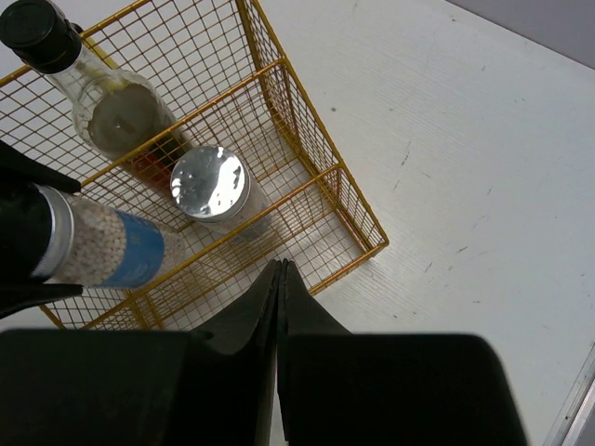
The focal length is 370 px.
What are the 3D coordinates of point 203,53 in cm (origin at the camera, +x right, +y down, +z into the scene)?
(-13.2, -24.3, 50.3)

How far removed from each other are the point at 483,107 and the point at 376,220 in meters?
0.27

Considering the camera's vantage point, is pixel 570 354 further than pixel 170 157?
Yes

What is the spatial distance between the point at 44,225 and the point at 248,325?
0.16 meters

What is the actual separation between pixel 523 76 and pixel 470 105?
7.9cm

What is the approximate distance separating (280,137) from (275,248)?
0.474 ft

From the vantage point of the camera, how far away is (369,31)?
0.49 metres

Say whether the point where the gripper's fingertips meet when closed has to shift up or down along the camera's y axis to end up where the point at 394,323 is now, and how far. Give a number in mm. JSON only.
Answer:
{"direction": "down", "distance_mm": 91}

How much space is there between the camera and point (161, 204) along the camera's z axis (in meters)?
0.46

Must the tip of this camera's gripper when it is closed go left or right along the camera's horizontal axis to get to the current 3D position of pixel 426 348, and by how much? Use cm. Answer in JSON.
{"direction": "right", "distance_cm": 1.8}

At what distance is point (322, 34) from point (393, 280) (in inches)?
13.45

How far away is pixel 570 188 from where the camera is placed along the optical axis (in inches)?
16.68

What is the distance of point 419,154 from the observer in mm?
447

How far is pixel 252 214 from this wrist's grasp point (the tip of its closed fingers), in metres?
0.15

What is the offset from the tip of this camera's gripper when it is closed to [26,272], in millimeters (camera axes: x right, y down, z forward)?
(-131, 6, 33)

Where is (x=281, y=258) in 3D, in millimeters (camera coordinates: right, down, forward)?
(-20, 36, 435)

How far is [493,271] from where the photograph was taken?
1.350 feet

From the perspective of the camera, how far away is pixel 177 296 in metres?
0.43

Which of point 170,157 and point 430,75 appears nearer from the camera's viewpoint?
point 170,157

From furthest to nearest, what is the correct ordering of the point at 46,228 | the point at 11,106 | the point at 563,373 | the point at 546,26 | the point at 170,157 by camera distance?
the point at 11,106, the point at 546,26, the point at 563,373, the point at 170,157, the point at 46,228

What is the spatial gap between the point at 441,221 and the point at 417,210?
0.03 metres

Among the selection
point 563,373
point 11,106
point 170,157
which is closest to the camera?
point 170,157

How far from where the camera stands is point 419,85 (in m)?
0.47

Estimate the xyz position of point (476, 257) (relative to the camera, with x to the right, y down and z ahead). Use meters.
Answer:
(0.205, 0.034, 0.416)

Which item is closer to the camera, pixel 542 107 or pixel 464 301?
pixel 464 301

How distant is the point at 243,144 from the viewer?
18.24 inches

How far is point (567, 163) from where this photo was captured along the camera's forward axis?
16.93 inches
